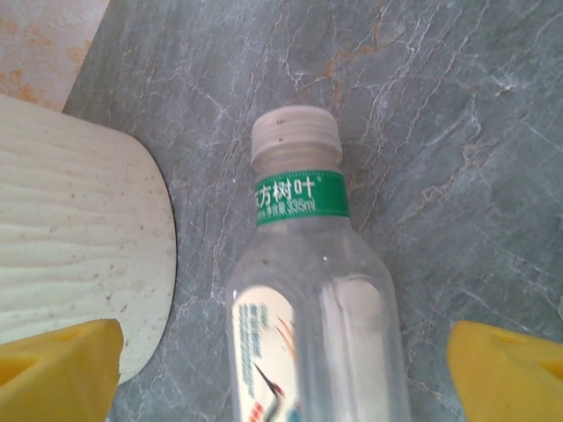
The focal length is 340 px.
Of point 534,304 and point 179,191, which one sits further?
point 179,191

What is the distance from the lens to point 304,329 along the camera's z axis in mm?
112

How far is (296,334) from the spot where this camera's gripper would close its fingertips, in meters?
0.020

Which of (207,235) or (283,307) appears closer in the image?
(283,307)

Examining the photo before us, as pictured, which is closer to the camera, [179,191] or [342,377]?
[342,377]

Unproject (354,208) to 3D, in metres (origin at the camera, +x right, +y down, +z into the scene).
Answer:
(0.034, 0.000, 0.168)

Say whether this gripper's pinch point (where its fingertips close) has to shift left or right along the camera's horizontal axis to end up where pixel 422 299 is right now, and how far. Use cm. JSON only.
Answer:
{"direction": "right", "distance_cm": 5.9}

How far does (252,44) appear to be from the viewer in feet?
0.702

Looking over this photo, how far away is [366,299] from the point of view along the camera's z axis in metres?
0.114

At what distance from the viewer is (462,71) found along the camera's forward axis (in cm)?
14.3

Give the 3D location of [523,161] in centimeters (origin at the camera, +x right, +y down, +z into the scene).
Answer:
(9.0, -1.8, 12.9)

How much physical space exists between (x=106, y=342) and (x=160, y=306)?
16.0 cm

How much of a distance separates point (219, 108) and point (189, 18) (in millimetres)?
84

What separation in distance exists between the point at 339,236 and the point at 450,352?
0.050 m

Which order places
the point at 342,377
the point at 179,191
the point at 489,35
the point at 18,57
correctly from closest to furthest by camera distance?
the point at 342,377, the point at 489,35, the point at 179,191, the point at 18,57

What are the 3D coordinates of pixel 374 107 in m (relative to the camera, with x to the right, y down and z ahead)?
(0.043, -0.048, 0.165)

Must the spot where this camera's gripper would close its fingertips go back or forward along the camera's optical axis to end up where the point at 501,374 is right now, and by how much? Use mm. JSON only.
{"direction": "back", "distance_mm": 21}

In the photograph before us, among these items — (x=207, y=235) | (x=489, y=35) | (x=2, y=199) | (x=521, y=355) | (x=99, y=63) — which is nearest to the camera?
(x=521, y=355)

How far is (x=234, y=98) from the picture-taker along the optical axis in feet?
0.723

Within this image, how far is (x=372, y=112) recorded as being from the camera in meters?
0.165

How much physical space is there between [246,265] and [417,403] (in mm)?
96

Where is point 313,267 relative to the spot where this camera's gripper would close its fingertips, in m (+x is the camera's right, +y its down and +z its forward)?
(0.009, -0.015, 0.023)

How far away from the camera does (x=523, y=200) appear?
128mm

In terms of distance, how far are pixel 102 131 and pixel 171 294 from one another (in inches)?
5.10

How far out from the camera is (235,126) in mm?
219

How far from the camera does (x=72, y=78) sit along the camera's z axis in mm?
389

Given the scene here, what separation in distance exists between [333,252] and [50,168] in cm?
16.6
